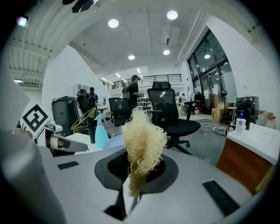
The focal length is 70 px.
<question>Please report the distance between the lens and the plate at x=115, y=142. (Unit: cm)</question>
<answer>35.2 centimeters, roughly.</answer>
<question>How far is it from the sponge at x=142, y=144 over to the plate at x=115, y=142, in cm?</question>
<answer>My estimate is 34.2 centimeters.</answer>
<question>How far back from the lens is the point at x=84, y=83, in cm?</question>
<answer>That's 240.2 centimeters.</answer>
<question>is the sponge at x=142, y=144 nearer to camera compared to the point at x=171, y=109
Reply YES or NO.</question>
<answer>YES</answer>
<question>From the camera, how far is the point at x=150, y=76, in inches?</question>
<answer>213.6 inches or so.</answer>
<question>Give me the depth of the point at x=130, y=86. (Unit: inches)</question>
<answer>The camera is 66.5 inches from the point at x=130, y=86.</answer>
